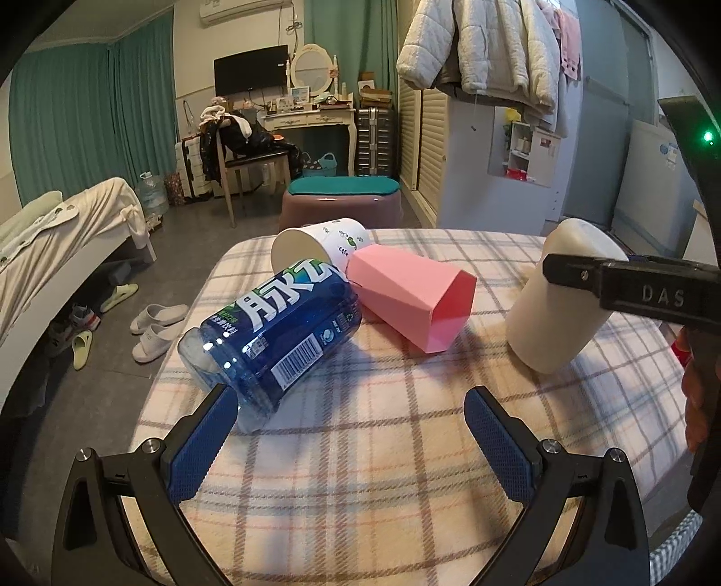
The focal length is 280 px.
The nearer to the camera, of the plaid tablecloth near (383, 451) and the white patterned paper cup near (320, 244), is the plaid tablecloth.
Looking through the camera, the surface at (196, 456) is about 6.9cm away.
A string stretched from the plaid tablecloth near (383, 451) to the surface at (262, 117) would measure 247.0cm.
Between the pink faceted cup near (415, 298) and the blue bottle near (275, 334), the greater distance from the camera belongs to the pink faceted cup.
Seen from the camera, the surface at (218, 121) lies further off than the surface at (587, 320) by about 107.0cm.
The distance separating the blue bottle near (275, 334) and the white patterned paper cup near (320, 244) is roughly 9.5cm.
